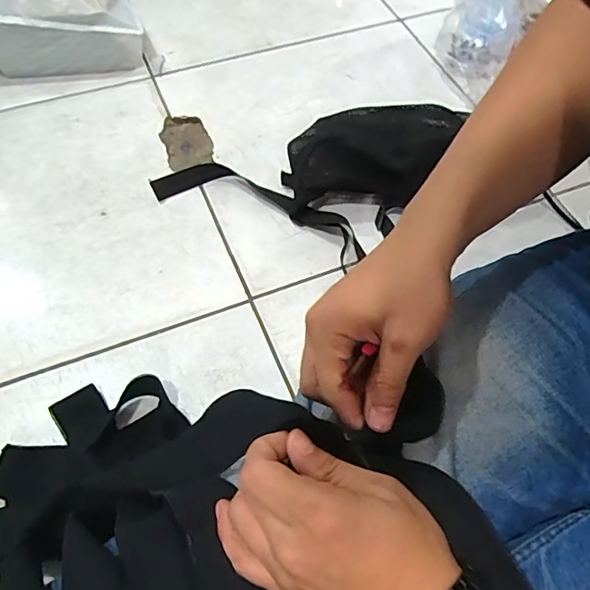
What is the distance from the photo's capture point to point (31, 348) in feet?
1.641

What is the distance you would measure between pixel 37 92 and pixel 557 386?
2.360 ft

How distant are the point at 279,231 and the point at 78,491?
1.101 feet

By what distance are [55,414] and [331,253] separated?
320 mm

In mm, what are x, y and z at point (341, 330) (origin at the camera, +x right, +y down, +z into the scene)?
(26, 20, 280)

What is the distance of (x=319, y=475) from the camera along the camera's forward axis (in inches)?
10.12

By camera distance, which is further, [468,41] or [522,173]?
[468,41]

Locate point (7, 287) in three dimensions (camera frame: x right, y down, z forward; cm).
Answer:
(-30.1, -0.6, 54.1)

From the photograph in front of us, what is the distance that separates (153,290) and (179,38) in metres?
0.437

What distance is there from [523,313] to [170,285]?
0.354m

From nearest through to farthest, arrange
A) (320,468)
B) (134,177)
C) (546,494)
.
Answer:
1. (320,468)
2. (546,494)
3. (134,177)

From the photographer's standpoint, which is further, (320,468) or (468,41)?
(468,41)

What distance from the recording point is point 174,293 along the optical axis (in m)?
0.539

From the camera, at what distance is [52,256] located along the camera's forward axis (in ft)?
1.854

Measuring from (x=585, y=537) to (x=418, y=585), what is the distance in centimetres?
13.8

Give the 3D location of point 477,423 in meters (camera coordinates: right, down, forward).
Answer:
(0.117, 0.083, 0.315)

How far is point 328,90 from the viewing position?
28.62 inches

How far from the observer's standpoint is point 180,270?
0.555m

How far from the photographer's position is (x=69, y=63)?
0.708 metres

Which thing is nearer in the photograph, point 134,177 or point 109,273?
point 109,273

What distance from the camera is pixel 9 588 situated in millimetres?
330

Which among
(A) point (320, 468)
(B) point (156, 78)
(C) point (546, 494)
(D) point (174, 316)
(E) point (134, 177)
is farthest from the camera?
(B) point (156, 78)

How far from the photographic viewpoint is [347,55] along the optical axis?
0.765 metres
